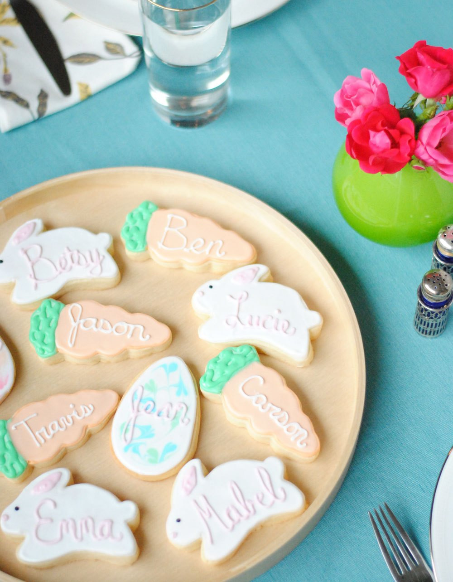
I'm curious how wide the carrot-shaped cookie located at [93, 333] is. Looks like 4.6 cm.
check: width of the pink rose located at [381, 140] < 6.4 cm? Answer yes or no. yes
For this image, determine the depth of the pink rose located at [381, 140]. 66.0 cm, roughly.
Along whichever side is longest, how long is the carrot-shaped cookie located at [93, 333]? I'd put the carrot-shaped cookie located at [93, 333] at 10.5 cm.
